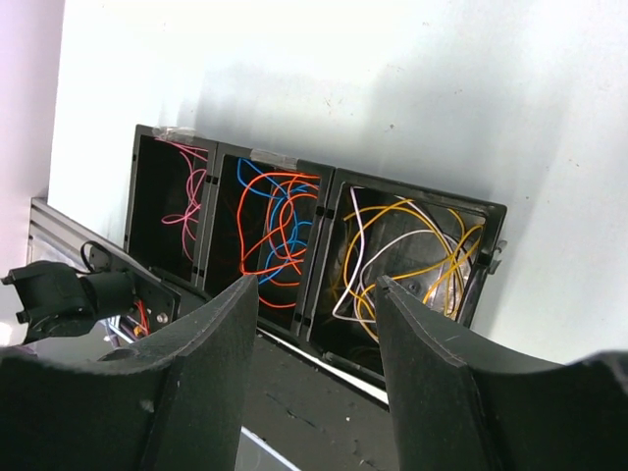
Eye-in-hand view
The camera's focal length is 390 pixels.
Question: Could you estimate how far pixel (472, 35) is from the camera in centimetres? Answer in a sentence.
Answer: Pixel (472, 35) sits 30.0 centimetres from the camera.

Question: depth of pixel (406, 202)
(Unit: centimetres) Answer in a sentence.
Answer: Along the camera's viewing axis, pixel (406, 202) is 33.2 centimetres out.

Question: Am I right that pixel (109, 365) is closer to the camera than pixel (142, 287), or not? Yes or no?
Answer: yes

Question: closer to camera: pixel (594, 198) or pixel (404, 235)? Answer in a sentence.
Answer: Of pixel (594, 198) and pixel (404, 235), the one in front from the camera's view is pixel (594, 198).

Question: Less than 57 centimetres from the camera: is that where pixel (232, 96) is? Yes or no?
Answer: yes

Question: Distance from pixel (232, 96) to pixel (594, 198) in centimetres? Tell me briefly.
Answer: Straight-line distance, pixel (594, 198) to pixel (232, 96): 35.9 centimetres.

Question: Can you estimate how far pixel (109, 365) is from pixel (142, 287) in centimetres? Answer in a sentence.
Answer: Between pixel (142, 287) and pixel (109, 365), the distance is 50.9 centimetres.

